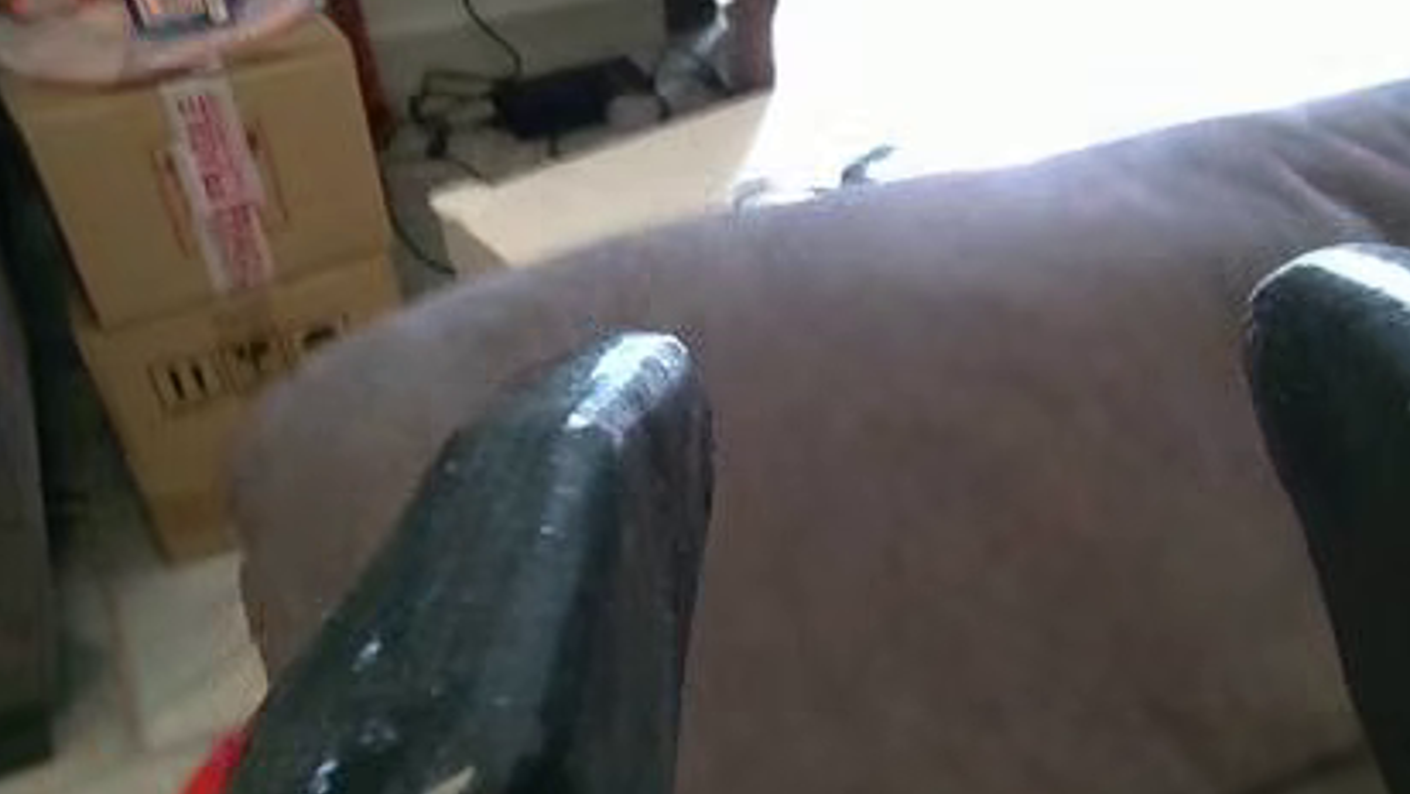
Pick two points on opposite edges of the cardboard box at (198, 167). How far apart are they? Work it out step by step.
True span ~ 16.8 cm
Edge pixels: (177, 76), (228, 293)
Span in pixels = sqrt((228 - 177)**2 + (293 - 76)**2) = 223 px
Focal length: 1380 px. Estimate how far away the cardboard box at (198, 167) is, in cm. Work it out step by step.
Distance = focal length * true span / span in pixels = 1380 * 16.8 / 223 = 104.0 cm
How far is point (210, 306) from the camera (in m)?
1.058
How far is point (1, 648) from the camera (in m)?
0.917
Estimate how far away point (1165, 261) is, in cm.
50.2
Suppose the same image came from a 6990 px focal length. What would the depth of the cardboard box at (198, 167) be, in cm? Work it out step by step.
Distance = focal length * true span / span in pixels = 6990 * 16.8 / 223 = 526.6 cm
